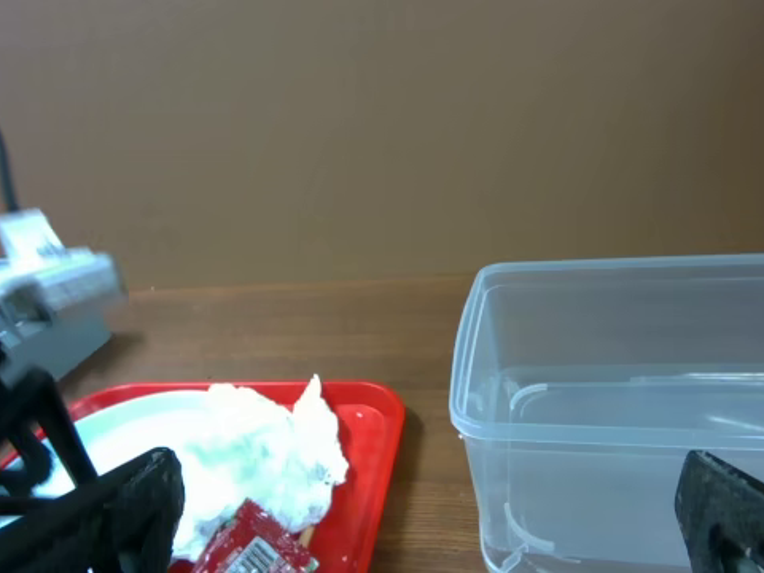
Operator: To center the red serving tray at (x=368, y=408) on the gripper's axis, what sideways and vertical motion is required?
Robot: The gripper should go 2 in left and 7 in down.
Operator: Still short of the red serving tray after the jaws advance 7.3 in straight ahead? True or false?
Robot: True.
